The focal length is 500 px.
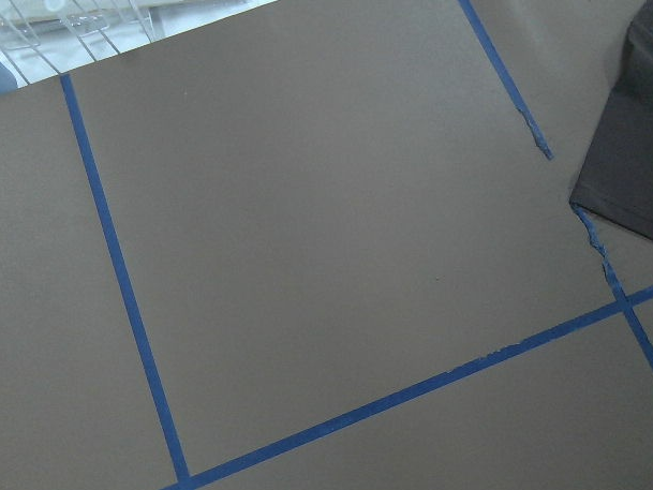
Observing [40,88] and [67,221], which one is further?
[40,88]

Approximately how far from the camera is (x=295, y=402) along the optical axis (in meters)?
0.420

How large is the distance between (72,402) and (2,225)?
0.578ft

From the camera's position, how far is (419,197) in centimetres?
46.1

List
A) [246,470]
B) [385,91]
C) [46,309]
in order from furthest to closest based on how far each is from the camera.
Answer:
[385,91] → [46,309] → [246,470]

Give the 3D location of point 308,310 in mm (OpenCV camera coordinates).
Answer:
(-16, 57, 438)

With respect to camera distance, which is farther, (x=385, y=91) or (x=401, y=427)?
(x=385, y=91)

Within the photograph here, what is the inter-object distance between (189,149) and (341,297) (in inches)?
7.93

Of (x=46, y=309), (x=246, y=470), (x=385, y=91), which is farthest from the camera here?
(x=385, y=91)

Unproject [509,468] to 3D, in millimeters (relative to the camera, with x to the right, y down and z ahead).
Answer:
(150, 182, 407)

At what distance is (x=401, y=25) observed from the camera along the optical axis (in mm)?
504

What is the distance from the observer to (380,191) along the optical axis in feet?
1.520

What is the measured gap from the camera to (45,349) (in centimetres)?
43.1

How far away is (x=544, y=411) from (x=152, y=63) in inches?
19.02

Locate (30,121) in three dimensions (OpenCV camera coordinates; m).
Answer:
(-0.287, -0.120, 0.481)

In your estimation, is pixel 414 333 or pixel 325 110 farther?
pixel 325 110

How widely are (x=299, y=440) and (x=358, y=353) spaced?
0.086 metres

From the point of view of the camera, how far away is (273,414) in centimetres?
41.8

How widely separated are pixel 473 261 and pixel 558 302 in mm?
81

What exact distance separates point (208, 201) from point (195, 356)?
14.1 centimetres

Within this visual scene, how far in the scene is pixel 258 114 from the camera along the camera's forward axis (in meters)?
0.481

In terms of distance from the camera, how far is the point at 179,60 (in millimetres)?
495

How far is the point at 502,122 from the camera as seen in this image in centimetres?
47.8
